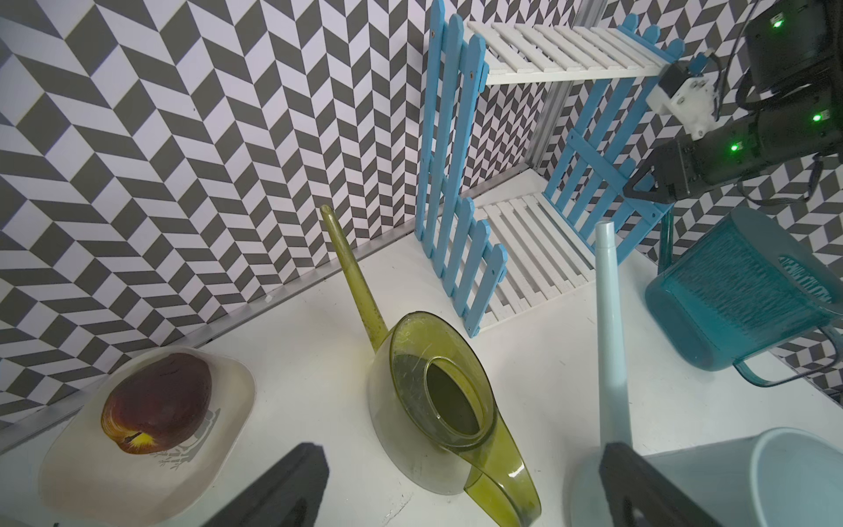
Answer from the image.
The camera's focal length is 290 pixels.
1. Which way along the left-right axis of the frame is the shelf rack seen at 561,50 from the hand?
right
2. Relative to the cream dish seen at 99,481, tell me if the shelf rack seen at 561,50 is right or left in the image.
right
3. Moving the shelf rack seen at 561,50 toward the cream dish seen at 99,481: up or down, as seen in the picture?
down
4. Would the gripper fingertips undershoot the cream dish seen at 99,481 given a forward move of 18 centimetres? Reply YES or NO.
NO
